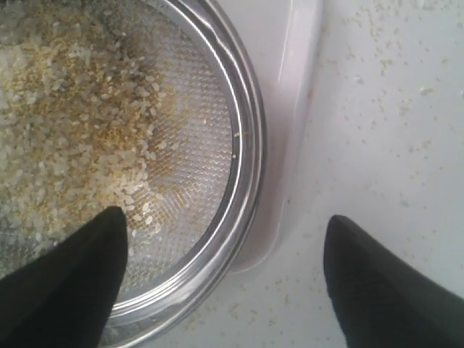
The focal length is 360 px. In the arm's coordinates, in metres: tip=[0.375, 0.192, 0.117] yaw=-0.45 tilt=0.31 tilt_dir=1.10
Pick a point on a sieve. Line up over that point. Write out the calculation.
Sieve: pixel (206, 177)
Where the gripper would land: (225, 202)
Error right in the image ≈ -0.012 m
Error up in the image ≈ 0.014 m
Image right, in the arm's axes = (cos(yaw), sin(yaw)) = (cos(-0.45), sin(-0.45)) = (0.900, -0.435)
Image up, in the arm's axes = (-sin(yaw), cos(yaw)) = (0.435, 0.900)
Move = error right × image right + error up × image up = -0.012 × (0.900, -0.435) + 0.014 × (0.435, 0.900) = (-0.005, 0.018) m
Goal = tip + move = (0.375, 0.192) + (-0.005, 0.018) = (0.370, 0.210) m
Distance to move = √((-0.005)² + 0.018²) = 0.019 m
Lined up already (within 0.02 m)? 0.019 < 0.02, so yes
